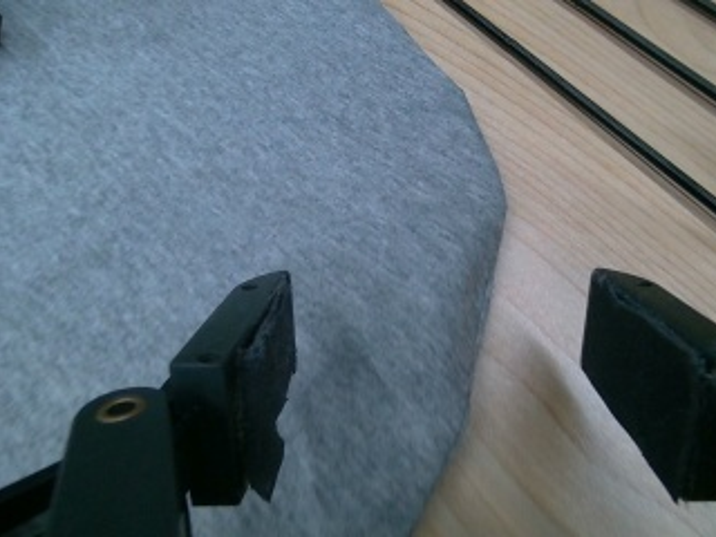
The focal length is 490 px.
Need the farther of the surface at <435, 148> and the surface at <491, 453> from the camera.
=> The surface at <435, 148>.
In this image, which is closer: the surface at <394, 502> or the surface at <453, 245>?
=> The surface at <394, 502>.
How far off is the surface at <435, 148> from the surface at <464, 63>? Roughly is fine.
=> ~0.04 meters.
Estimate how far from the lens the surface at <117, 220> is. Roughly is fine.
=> ~0.14 meters.
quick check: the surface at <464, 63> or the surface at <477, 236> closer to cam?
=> The surface at <477, 236>.
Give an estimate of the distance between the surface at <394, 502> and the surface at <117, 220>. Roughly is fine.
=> ~0.11 meters.
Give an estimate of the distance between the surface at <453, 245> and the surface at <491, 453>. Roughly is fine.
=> ~0.05 meters.
